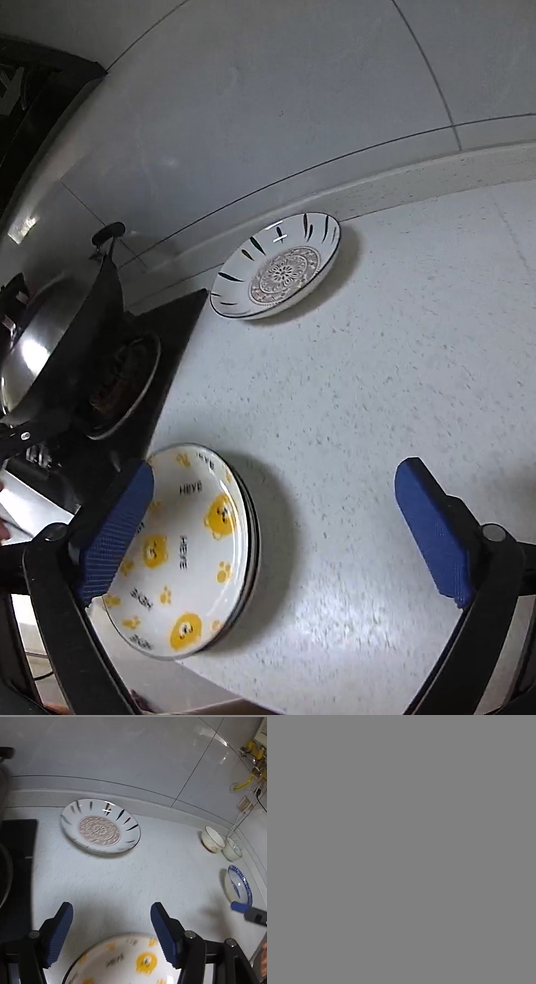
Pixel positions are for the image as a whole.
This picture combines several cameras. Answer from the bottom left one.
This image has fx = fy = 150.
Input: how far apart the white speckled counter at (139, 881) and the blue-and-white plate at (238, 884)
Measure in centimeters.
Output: 41.9
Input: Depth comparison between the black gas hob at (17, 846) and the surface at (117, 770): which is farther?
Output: surface at (117, 770)
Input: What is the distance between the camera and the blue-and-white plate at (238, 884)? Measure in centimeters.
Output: 46.2
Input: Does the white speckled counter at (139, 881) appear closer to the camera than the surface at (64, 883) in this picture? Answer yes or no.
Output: no
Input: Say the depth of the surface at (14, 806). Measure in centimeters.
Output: 29.1
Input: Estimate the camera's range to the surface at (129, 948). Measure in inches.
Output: 7.7
